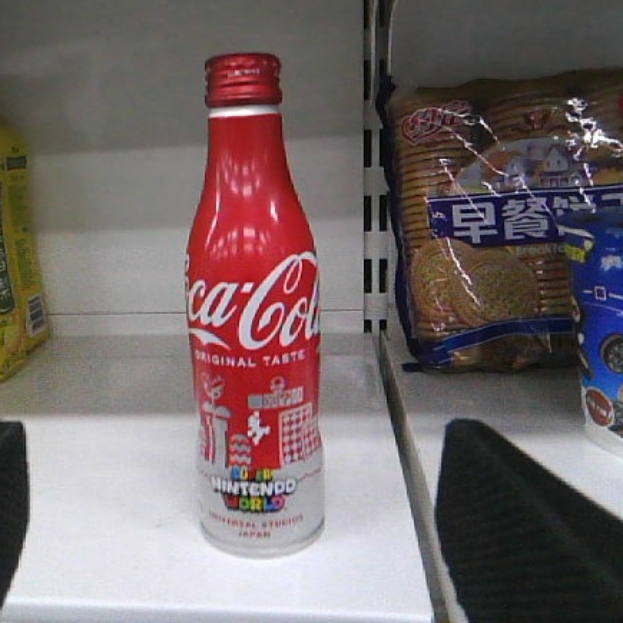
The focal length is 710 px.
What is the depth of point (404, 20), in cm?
50.4
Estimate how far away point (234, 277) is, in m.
0.252
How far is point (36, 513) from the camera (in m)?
0.314
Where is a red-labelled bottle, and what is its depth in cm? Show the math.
Pixel: (251, 262)
Edges: (246, 53), (259, 556)
Apparent span = √((259 − 246)² + (556 − 53)²) = 503 px
Physical span ≈ 18.6 cm
Distance from the camera = focal length × physical span ÷ apparent span = 710 × 18.6 ÷ 503 = 26.3 cm
